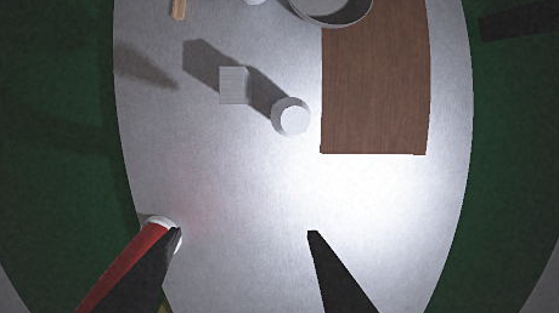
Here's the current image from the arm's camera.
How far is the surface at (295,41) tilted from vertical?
90°
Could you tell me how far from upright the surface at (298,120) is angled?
90°
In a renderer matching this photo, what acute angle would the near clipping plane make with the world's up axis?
76°
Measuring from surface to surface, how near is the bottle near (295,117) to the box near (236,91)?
3.3 cm
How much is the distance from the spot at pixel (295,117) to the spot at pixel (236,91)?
7.6 cm
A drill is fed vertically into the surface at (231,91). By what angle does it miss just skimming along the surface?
90°
